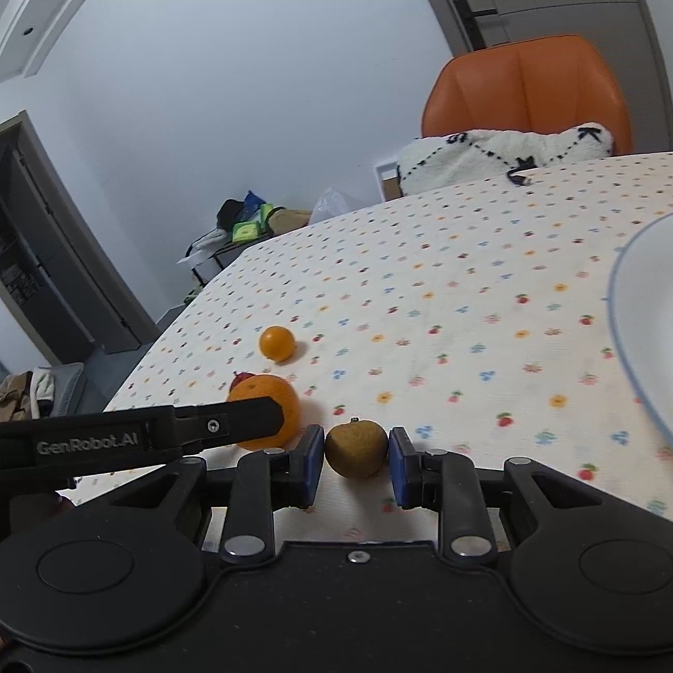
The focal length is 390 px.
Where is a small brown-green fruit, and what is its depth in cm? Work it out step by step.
Location: (357, 444)
Edge pixels: (356, 418), (356, 478)
Span in the image = 478 − 418 = 60 px
Actual span ≈ 2.2 cm
Distance = focal length × actual span / span in the image = 390 × 2.2 / 60 = 14.3 cm
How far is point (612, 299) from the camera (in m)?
0.13
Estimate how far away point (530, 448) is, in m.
0.15
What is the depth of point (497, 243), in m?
0.28
